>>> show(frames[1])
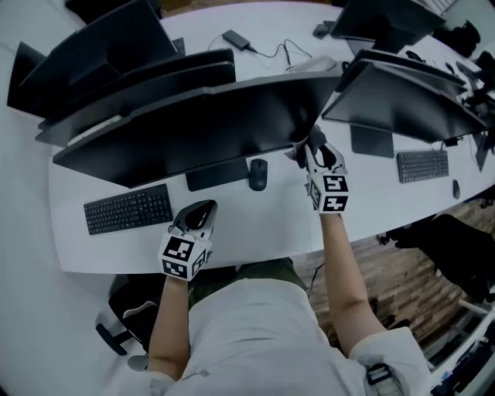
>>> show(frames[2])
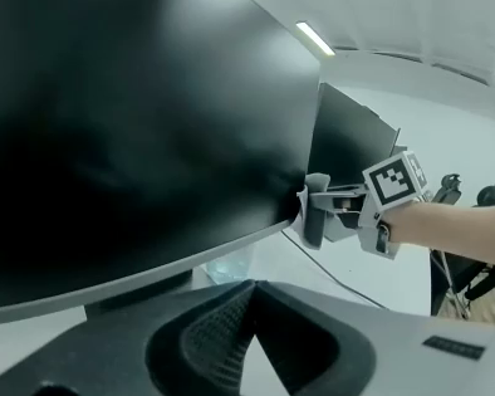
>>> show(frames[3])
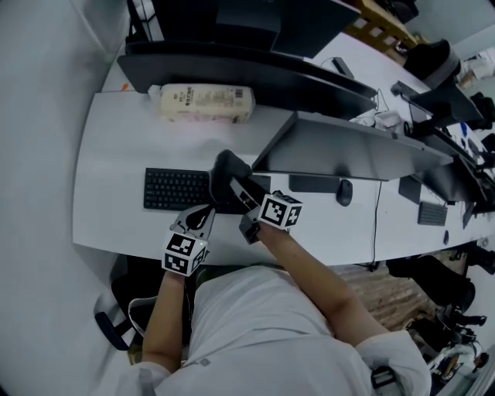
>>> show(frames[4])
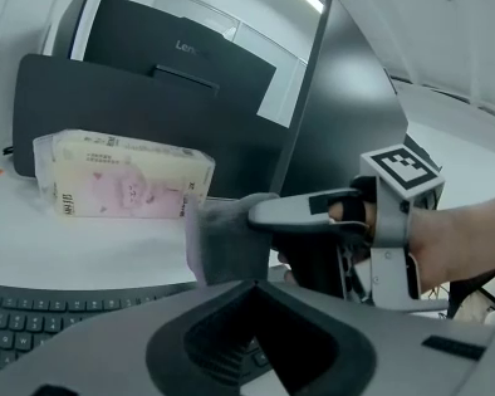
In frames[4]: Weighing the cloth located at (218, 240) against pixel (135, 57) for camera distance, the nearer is the cloth located at (218, 240).
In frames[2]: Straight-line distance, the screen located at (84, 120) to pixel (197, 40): 11.8 centimetres.
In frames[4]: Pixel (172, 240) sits 31.1 centimetres from the camera.
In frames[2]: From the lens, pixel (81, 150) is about 10.7 centimetres away.
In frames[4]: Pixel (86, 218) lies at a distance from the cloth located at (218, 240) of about 26.2 centimetres.
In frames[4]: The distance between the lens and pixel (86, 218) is 26.9 centimetres.
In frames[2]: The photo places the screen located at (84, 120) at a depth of 10.2 centimetres.
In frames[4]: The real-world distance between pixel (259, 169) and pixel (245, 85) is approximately 27.5 centimetres.
